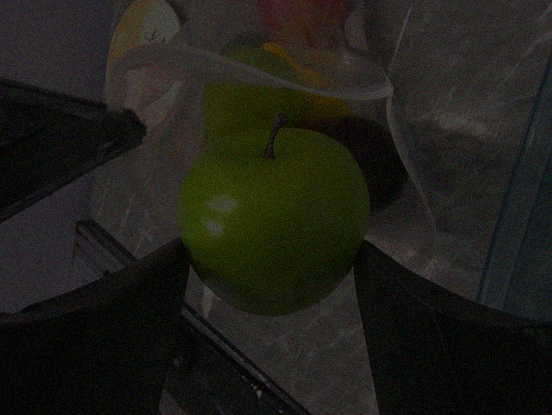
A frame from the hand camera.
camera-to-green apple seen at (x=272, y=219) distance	0.110 m
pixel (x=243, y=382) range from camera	0.410 m
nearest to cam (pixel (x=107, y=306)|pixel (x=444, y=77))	pixel (x=107, y=306)
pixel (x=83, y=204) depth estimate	0.656 m
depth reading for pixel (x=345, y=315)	0.320 m
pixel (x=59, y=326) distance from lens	0.063 m
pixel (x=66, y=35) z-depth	0.540 m
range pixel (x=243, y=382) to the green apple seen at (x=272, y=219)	0.369 m
